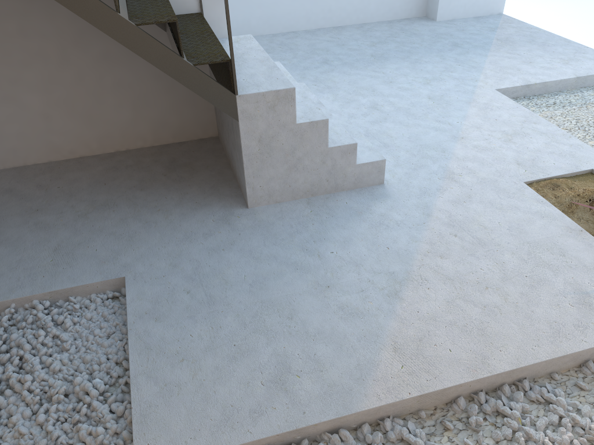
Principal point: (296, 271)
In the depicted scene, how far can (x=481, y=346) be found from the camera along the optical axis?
7.59 ft

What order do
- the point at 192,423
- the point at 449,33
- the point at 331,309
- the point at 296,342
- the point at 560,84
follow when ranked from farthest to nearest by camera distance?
the point at 449,33, the point at 560,84, the point at 331,309, the point at 296,342, the point at 192,423

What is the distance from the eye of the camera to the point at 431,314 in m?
2.48

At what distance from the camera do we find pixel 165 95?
3.82m

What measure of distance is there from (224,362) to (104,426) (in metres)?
0.56

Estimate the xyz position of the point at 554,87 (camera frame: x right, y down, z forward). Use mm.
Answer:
(2455, -1751, 4877)

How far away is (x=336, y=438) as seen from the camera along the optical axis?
204 cm

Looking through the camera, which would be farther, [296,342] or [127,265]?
[127,265]

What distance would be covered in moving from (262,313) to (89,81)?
7.51 feet

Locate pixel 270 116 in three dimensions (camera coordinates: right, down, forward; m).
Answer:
(-0.15, -0.89, 2.93)

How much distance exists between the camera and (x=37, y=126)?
12.1 ft

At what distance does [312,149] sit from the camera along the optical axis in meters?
3.14

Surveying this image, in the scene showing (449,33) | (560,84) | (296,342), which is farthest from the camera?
(449,33)

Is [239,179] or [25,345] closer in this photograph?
[25,345]

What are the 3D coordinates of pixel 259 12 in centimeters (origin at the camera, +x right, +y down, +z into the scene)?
(-45, -312, 619)

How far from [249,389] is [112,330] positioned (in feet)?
2.82

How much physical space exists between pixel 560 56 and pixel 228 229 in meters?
4.37

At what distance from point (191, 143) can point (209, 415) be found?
8.41 feet

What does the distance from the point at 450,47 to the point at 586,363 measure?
4.47m

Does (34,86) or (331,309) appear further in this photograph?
(34,86)

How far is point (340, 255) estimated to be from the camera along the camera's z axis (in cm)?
286

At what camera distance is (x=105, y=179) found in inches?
143

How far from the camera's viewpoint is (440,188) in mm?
3383
